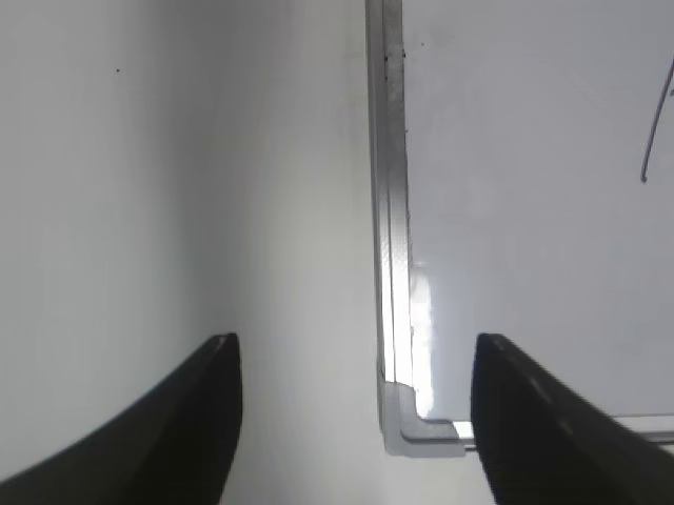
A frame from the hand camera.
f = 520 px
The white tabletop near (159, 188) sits 31.4 centimeters from the camera.
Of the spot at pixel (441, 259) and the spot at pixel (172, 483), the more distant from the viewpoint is the spot at pixel (441, 259).
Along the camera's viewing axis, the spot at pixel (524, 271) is 31.5 centimeters out.
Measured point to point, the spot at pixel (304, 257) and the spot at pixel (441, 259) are 8.3 centimeters apart.
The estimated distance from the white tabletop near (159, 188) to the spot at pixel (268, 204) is 6.6 centimeters.
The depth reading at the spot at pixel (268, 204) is 31.5 centimeters.
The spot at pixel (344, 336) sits 32.1 centimeters from the camera.
